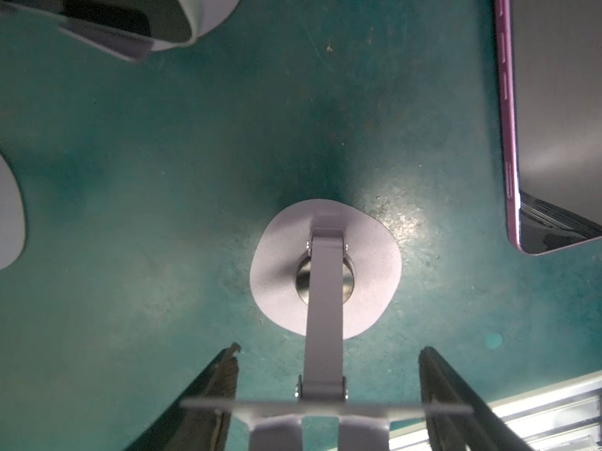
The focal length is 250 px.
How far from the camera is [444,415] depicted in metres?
0.071

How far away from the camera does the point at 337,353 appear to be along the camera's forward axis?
0.331ft

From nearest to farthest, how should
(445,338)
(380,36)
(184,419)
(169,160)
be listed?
(184,419), (380,36), (169,160), (445,338)

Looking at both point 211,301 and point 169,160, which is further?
point 211,301

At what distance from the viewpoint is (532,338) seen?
0.149m

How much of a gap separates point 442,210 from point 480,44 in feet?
0.236

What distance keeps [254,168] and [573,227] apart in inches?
6.60

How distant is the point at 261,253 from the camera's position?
143 mm

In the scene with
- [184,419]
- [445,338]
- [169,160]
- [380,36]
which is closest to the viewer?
[184,419]

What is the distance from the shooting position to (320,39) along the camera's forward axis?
10.5 centimetres

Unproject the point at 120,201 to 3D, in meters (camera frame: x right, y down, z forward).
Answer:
(-0.090, -0.012, 0.140)

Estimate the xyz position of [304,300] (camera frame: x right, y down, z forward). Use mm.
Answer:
(3, 40, 145)

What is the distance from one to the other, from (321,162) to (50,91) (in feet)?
0.406

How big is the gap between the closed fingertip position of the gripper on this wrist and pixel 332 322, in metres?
0.015

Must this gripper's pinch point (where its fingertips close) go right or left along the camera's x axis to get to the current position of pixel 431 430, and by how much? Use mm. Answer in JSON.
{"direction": "right", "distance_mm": 33}

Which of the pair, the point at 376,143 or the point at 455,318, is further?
the point at 455,318

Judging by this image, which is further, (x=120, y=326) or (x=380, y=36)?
(x=120, y=326)

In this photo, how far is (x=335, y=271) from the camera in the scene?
0.118m

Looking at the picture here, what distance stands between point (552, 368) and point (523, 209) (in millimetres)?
123

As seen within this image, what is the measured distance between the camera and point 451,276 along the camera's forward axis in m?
0.139

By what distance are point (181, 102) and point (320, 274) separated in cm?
9.7

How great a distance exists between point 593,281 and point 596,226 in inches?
1.58

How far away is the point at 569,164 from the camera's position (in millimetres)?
107

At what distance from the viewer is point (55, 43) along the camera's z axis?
11.7cm

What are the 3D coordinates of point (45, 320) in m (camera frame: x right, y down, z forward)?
(-0.150, 0.052, 0.170)

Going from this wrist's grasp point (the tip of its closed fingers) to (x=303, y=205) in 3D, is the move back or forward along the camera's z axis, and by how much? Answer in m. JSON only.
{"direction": "forward", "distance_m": 0.036}

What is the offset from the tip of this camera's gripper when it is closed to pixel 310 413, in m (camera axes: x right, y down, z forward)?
(-0.006, 0.017, -0.001)
